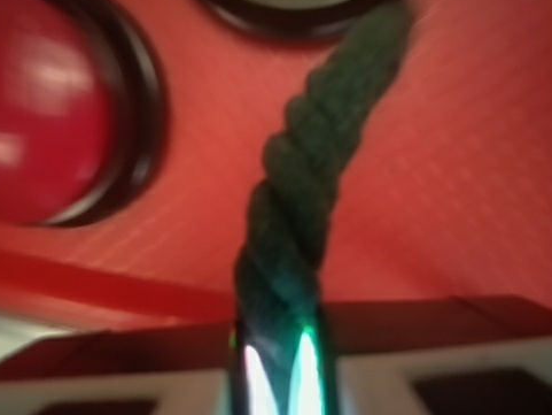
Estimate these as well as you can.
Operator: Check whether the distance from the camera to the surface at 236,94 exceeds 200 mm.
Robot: no
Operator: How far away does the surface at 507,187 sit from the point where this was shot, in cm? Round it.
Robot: That's 12 cm.
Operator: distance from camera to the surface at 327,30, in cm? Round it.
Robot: Its depth is about 11 cm.
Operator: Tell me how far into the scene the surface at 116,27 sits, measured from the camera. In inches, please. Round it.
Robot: Looks like 4 in.
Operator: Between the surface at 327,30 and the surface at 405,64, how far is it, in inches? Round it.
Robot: About 1 in, straight-line.
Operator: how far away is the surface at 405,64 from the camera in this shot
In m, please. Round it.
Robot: Around 0.12 m.
